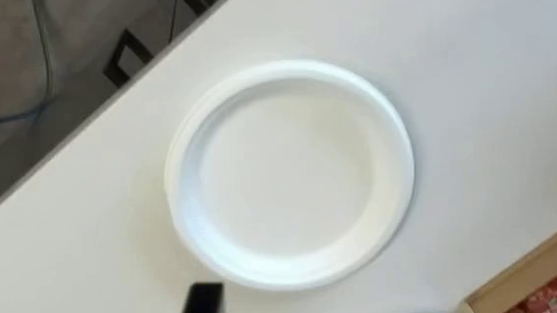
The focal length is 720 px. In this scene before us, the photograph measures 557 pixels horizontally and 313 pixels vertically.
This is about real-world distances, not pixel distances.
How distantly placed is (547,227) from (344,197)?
21.0 centimetres

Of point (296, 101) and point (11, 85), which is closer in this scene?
point (296, 101)

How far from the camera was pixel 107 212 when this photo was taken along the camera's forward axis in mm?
648

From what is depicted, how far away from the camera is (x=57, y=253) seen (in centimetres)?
65.7

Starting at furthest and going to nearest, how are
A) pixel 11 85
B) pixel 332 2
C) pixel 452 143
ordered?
pixel 11 85
pixel 452 143
pixel 332 2

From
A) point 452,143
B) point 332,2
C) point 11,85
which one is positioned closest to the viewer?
point 332,2

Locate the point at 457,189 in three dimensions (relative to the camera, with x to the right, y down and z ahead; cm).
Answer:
(16.9, 3.2, 67.9)

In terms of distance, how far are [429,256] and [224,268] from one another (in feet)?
0.665

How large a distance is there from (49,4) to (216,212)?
0.867 metres

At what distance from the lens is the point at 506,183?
68.3 cm

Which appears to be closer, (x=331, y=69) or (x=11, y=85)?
(x=331, y=69)

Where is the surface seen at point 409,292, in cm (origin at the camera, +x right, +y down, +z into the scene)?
(13.2, 13.7, 71.2)

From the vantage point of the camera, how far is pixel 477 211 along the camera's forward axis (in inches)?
27.13

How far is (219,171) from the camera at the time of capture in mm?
642

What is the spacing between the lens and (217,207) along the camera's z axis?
2.144ft

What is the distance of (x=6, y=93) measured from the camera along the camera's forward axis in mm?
1407

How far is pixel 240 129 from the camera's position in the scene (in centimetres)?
63.1

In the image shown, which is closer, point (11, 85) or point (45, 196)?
point (45, 196)

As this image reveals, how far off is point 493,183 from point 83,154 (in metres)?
0.378

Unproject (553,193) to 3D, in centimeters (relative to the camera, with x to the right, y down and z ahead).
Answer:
(26.5, 3.7, 69.2)

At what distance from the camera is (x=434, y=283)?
2.335 feet

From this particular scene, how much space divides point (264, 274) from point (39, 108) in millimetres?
899
